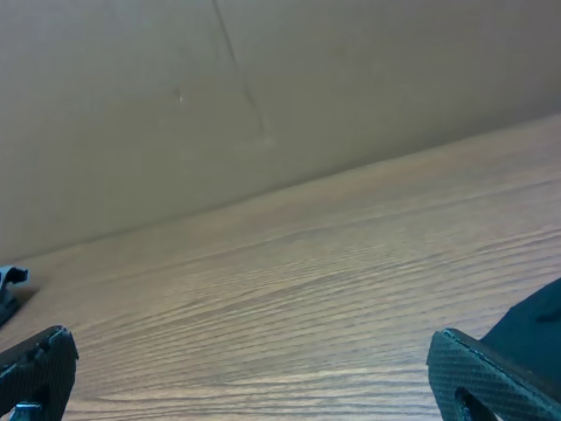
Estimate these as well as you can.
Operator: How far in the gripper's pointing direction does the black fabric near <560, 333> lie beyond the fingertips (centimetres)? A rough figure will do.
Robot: 12
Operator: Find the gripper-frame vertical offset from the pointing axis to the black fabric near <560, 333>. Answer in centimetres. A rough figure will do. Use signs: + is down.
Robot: 11
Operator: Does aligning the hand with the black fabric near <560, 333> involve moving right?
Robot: Yes.
